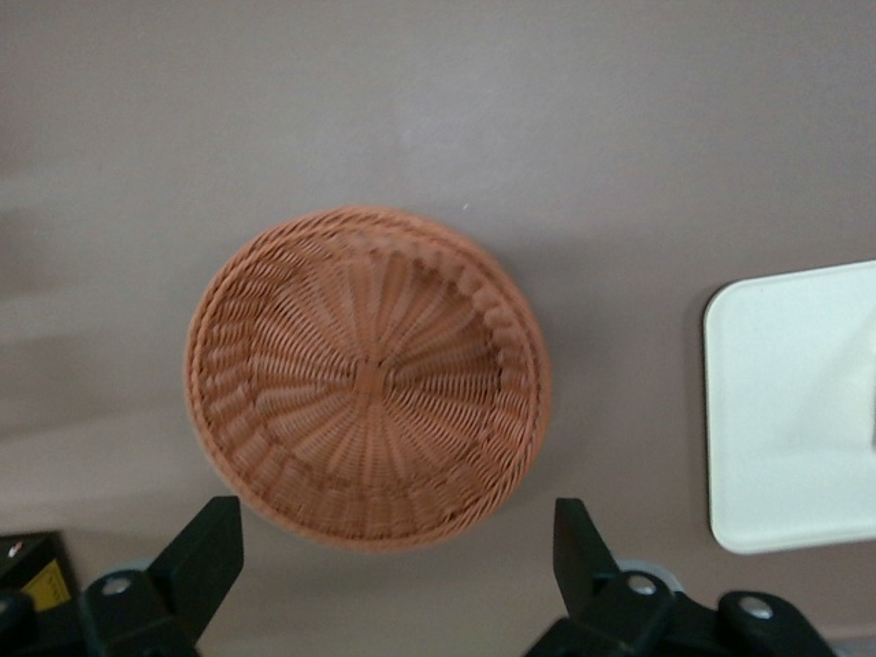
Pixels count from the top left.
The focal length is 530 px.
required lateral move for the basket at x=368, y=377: left
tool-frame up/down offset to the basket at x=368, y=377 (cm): 3 down
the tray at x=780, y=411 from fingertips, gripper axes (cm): 32 right / 7 down / 30 forward
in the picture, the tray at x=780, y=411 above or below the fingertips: above
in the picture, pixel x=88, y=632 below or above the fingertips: below
